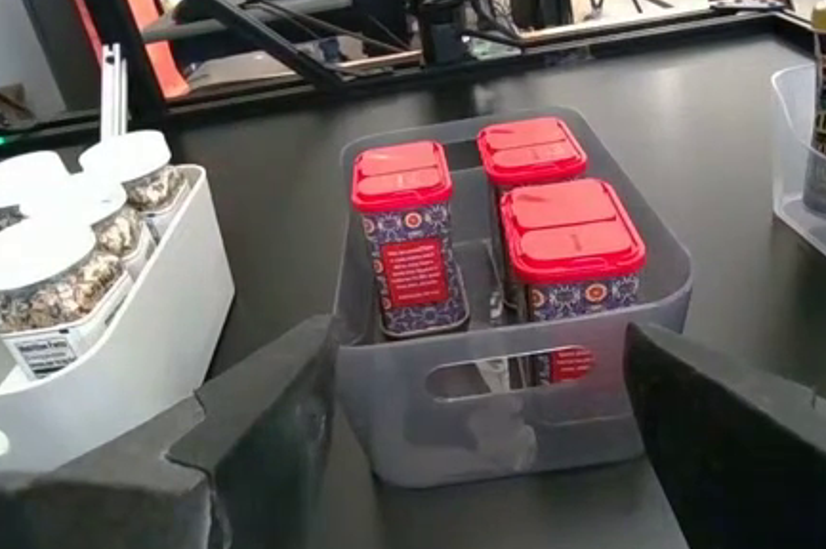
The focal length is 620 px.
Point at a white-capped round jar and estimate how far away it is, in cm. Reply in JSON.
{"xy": [132, 157], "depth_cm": 33.6}
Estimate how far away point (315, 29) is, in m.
1.082
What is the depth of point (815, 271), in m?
0.340
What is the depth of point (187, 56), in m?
1.022
